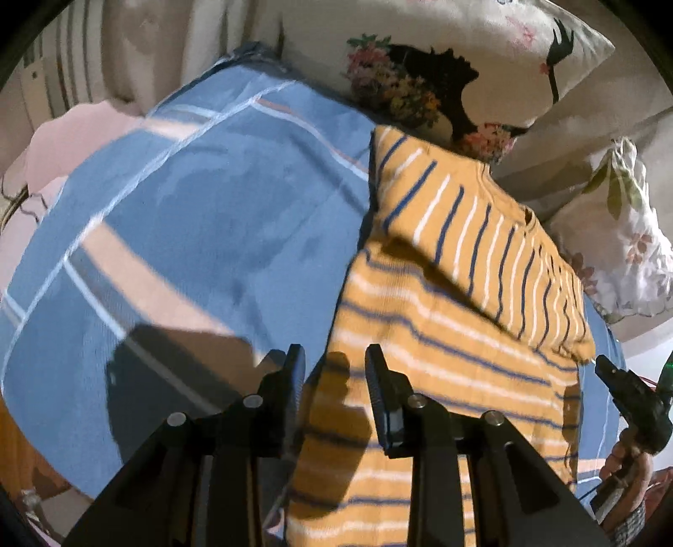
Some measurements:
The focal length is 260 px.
1. How long would a straight line from point (497, 226) to point (453, 358) be?
[A] 164 mm [B] 351 mm
[A]
2. Which one is less deep in the scene, point (453, 358) or point (334, 65)?
[A] point (453, 358) [B] point (334, 65)
[A]
3. Where along the depth axis is point (497, 226), counting from the camera?
[A] 71 mm [B] 243 mm [C] 131 mm [D] 38 mm
[B]
4. I'm wondering how far point (480, 320) is from point (334, 65).
[A] 328 mm [B] 216 mm [C] 143 mm [D] 498 mm
[A]
